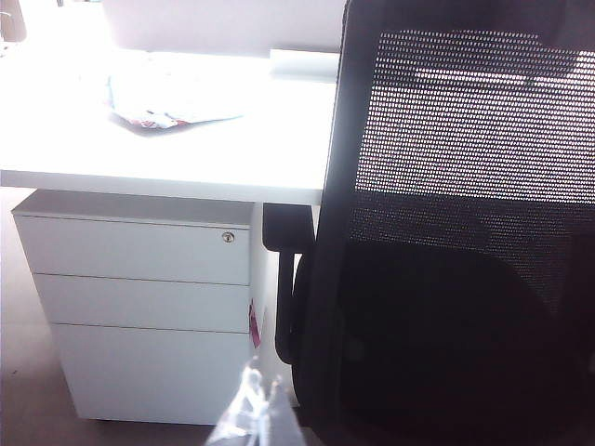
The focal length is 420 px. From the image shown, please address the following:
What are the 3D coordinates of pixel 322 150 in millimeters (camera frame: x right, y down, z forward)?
(25, -111, 637)

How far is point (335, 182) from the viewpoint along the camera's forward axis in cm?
47.4

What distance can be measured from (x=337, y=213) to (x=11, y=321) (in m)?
1.277

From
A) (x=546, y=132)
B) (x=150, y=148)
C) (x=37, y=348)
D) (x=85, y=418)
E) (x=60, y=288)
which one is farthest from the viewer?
(x=37, y=348)

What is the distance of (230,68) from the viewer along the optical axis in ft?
3.598

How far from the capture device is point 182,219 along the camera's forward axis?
731 millimetres

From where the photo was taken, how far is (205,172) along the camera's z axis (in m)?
0.546

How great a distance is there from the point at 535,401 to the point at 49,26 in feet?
4.670

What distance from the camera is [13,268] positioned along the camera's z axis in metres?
1.518

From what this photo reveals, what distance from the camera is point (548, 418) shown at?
61.2 cm

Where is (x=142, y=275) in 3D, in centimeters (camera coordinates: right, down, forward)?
(-30.1, 9.5, 78.5)

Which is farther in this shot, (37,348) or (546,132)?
(37,348)

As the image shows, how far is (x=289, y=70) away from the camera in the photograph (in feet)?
3.474

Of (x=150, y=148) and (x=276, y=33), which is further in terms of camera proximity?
(x=276, y=33)

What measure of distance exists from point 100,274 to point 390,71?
64.7 cm

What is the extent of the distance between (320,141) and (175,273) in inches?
14.28

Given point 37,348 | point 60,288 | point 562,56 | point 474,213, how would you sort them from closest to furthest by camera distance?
point 562,56 → point 474,213 → point 60,288 → point 37,348

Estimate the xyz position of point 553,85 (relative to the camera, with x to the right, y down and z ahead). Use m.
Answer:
(0.230, -0.128, 0.393)

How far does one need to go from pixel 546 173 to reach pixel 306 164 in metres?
0.291

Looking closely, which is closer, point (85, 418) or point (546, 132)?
point (546, 132)

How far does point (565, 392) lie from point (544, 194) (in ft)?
1.042

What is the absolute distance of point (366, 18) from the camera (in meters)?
0.359

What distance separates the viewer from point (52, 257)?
76.3 cm
